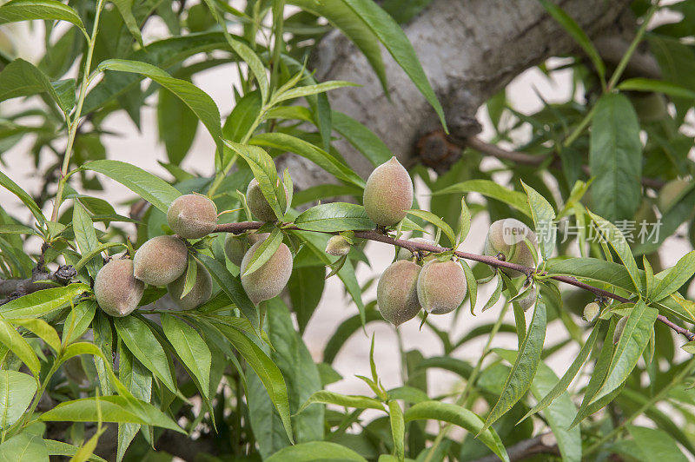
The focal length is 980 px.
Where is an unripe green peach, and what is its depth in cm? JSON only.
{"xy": [388, 194], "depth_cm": 43.0}
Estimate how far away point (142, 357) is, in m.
0.448
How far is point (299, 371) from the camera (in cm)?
59.0
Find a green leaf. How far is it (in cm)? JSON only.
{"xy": [294, 380], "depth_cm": 58.5}
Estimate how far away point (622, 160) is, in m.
0.750
